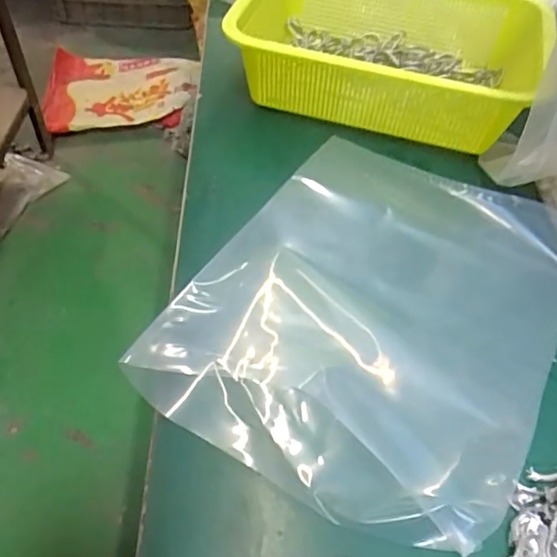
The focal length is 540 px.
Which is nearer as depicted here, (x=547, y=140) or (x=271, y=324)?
(x=271, y=324)

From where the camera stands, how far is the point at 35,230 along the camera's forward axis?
1.365m

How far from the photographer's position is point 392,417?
12.47 inches

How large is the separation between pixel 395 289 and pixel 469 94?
162 millimetres

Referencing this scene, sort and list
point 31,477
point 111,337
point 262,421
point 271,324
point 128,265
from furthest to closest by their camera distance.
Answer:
point 128,265 → point 111,337 → point 31,477 → point 271,324 → point 262,421

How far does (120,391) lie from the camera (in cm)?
108.4

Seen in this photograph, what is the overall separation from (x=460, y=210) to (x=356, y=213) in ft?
0.275

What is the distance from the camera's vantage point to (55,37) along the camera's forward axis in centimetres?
195.4

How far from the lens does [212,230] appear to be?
0.405 m

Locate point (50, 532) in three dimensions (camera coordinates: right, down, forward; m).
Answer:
(-0.403, 0.449, 0.917)

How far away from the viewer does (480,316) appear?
0.376 meters

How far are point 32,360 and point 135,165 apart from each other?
665mm

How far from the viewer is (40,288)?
1.216 m

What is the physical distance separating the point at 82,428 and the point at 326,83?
868mm

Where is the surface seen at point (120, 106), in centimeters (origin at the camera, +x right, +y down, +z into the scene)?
(-47.7, -51.6, 163.0)

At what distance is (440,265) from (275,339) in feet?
0.459

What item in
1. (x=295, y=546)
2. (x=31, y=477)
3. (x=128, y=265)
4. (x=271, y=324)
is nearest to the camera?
(x=295, y=546)

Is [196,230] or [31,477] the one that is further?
[31,477]

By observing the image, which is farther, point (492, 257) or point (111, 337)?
point (111, 337)

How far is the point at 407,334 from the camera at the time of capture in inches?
14.06

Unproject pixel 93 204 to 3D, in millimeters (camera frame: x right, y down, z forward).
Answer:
(-510, -202, 1475)

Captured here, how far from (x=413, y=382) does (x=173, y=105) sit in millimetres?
1402

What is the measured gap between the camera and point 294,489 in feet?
0.936
